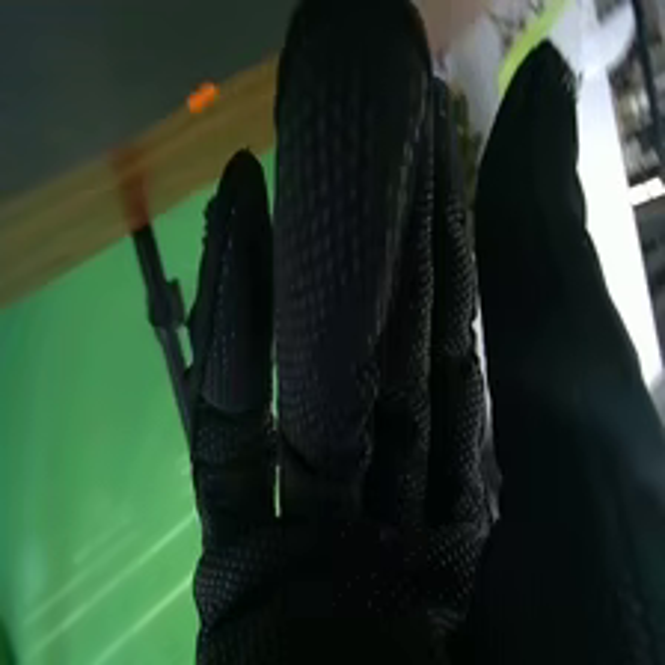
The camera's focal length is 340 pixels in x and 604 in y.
depth at the surface at (206, 87): 0.25 meters
distance from camera to the surface at (22, 108): 0.18 meters
the surface at (589, 120) depth: 2.47 meters
the surface at (149, 583) depth from viewpoint: 1.12 meters
